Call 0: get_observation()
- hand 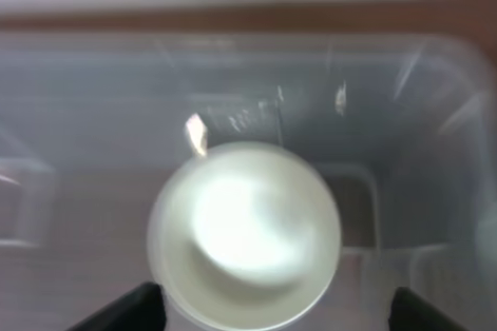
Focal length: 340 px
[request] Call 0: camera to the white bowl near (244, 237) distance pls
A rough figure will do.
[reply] Somewhere near 23 cm.
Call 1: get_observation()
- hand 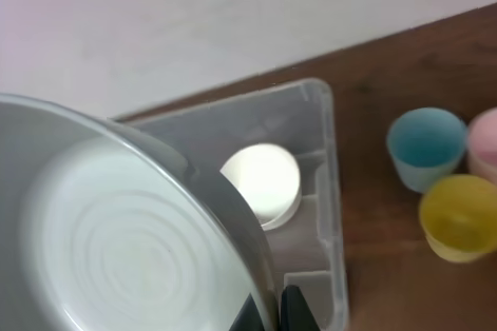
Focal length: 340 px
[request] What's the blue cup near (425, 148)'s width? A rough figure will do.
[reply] About 8 cm.
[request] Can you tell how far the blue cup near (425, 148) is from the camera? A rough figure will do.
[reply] It's 38 cm away.
